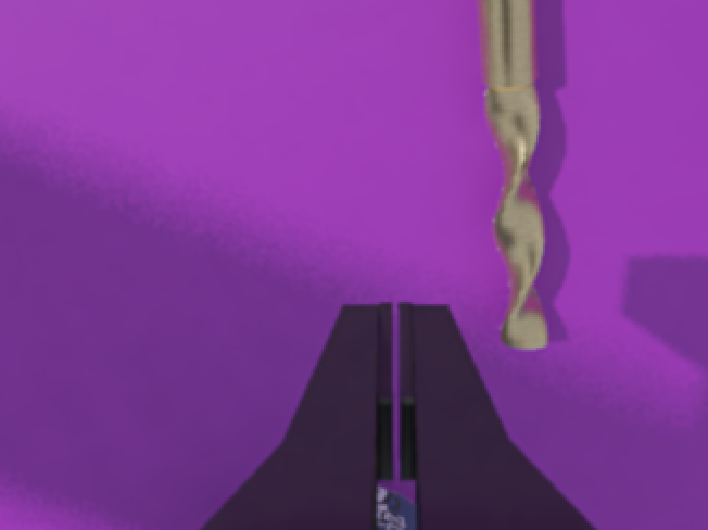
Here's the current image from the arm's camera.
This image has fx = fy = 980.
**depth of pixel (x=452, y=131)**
The camera is 8.5 in from pixel (x=452, y=131).

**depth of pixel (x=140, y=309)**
The camera is 9.4 in from pixel (x=140, y=309).

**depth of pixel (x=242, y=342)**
The camera is 9.6 in from pixel (x=242, y=342).

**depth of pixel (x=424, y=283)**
The camera is 9.2 in from pixel (x=424, y=283).

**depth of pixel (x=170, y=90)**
The camera is 8.3 in from pixel (x=170, y=90).

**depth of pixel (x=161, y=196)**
The camera is 8.8 in from pixel (x=161, y=196).

